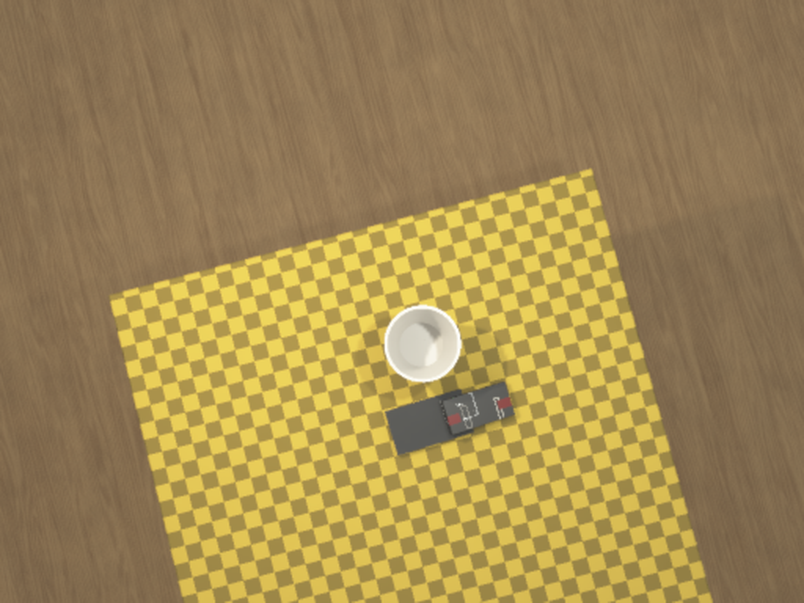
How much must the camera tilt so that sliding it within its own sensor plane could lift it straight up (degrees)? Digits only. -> 87
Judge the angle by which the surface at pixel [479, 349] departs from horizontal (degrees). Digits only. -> 0
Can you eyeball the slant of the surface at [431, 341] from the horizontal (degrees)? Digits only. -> 1
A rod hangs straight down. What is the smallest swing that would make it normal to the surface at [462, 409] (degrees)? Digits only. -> 12
